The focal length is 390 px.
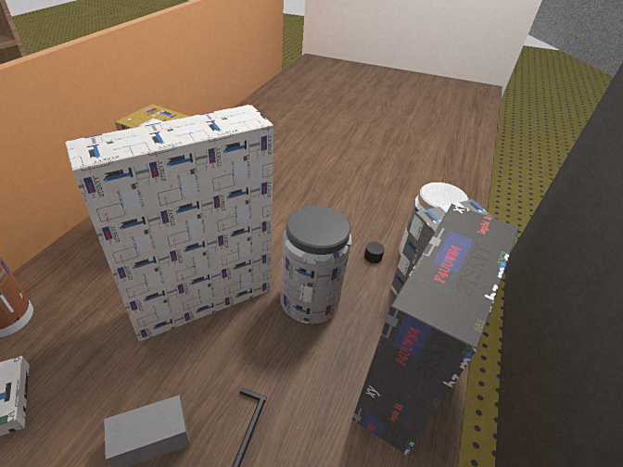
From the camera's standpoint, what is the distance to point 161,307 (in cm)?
48.2

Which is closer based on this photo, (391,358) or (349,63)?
(391,358)

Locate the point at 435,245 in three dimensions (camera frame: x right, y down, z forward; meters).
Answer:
(0.113, 0.011, 0.373)

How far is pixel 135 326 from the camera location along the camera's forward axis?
0.478 m

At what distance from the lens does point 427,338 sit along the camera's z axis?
31.3cm

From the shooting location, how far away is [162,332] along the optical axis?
512 mm

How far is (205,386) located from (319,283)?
0.187 m

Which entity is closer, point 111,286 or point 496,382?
point 111,286

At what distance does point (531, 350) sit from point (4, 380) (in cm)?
115.7

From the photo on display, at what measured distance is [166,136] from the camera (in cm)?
37.3

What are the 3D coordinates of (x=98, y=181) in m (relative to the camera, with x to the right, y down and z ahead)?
(-0.195, -0.048, 0.339)

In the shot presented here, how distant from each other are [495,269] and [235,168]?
267mm

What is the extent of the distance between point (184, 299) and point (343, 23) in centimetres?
116.3

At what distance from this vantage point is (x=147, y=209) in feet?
1.264

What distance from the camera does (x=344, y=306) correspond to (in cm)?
57.5

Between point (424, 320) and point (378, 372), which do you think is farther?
point (378, 372)

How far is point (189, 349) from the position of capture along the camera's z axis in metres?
0.498
